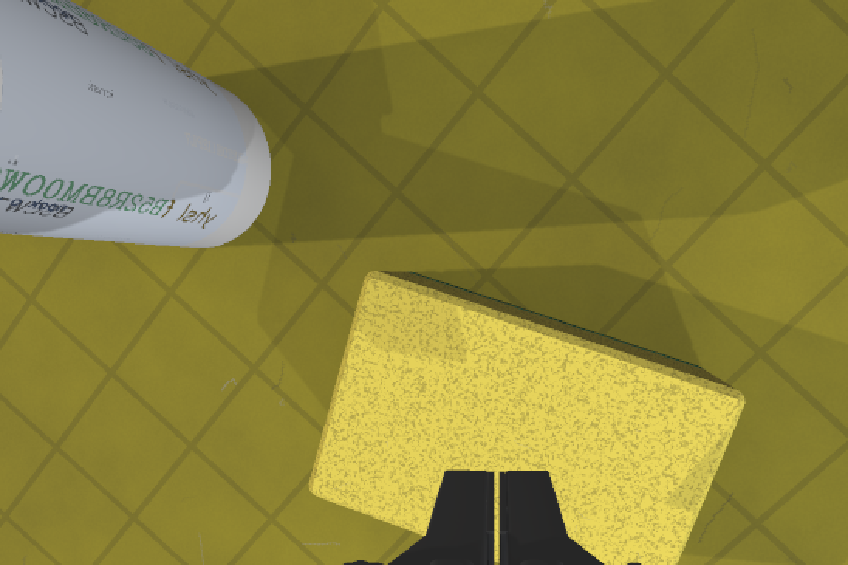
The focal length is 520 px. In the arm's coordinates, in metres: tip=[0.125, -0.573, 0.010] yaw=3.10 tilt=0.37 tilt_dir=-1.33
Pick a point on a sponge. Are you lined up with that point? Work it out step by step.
Sponge: at (520, 412)
Where the gripper would land: (508, 457)
Error right in the image: about 0.003 m
Error up in the image: about 0.013 m
Image right, in the arm's axes = (cos(yaw), sin(yaw)) = (cos(3.10), sin(3.10)) = (-0.999, 0.042)
Image up, in the arm's axes = (-sin(yaw), cos(yaw)) = (-0.042, -0.999)
Move = error right * image right + error up * image up = 0.003 * (-0.999, 0.042) + 0.013 * (-0.042, -0.999) = (-0.004, -0.013) m
Goal = tip + move = (0.125, -0.573) + (-0.004, -0.013) = (0.121, -0.586) m
Distance to move = sqrt((-0.004)^2 + (-0.013)^2) = 0.014 m
Lined up (within 0.02 m)? 0.014 < 0.02, so yes
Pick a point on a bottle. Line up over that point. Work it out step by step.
Bottle: at (28, 121)
Where the gripper would land: (508, 457)
Error right in the image: about -0.088 m
Error up in the image: about 0.078 m
Image right, in the arm's axes = (cos(yaw), sin(yaw)) = (cos(3.10), sin(3.10)) = (-0.999, 0.042)
Image up, in the arm's axes = (-sin(yaw), cos(yaw)) = (-0.042, -0.999)
Move = error right * image right + error up * image up = -0.088 * (-0.999, 0.042) + 0.078 * (-0.042, -0.999) = (0.085, -0.082) m
Goal = tip + move = (0.125, -0.573) + (0.085, -0.082) = (0.210, -0.655) m
Distance to move = sqrt(0.085^2 + (-0.082)^2) = 0.118 m
Lined up already (within 0.02 m)? 0.118 >= 0.02, so no
